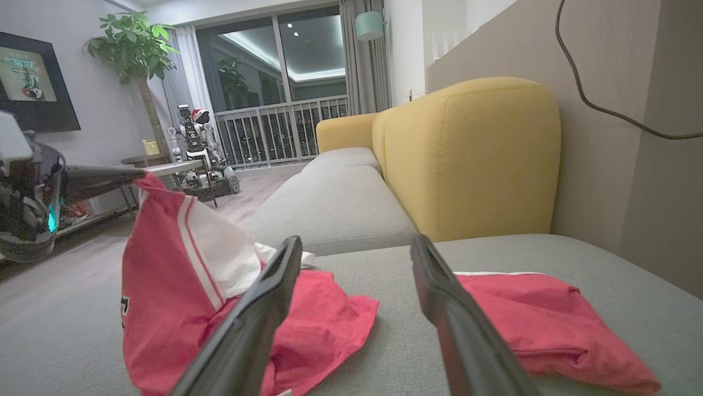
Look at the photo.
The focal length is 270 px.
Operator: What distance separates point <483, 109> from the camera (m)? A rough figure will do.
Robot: 0.57 m.
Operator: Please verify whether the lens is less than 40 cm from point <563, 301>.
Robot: Yes.
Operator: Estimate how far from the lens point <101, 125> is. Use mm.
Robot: 2539 mm.
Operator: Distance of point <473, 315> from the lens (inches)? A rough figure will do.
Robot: 3 in.
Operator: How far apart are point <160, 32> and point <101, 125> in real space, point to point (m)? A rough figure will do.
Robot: 1.18 m.
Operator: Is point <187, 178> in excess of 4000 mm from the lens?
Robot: No.
